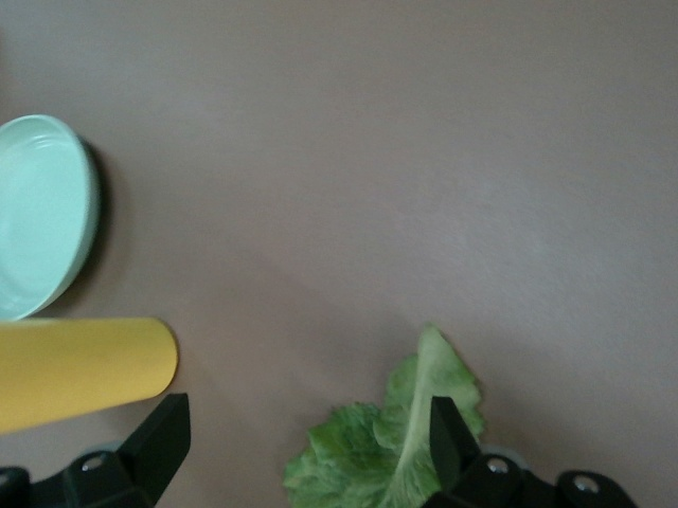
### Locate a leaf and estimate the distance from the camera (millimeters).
(388, 451), 244 mm

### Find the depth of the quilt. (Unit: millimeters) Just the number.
No quilt in this image.

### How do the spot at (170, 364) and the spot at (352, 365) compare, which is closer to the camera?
spot at (352, 365)

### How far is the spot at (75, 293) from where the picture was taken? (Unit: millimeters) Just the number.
375

